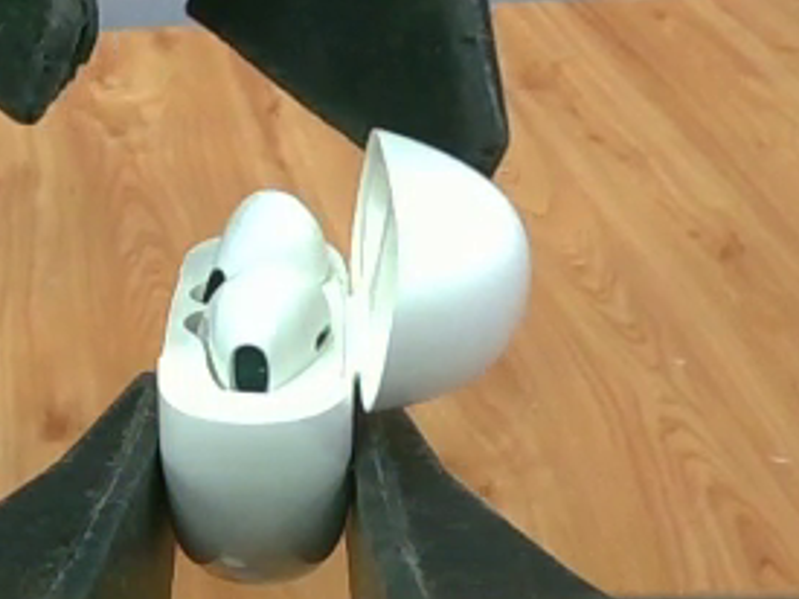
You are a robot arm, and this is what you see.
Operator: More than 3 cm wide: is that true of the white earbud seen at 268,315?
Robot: No
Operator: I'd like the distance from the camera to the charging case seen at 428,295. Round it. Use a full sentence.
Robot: Relative to the camera, the charging case seen at 428,295 sits at a depth of 11 cm.
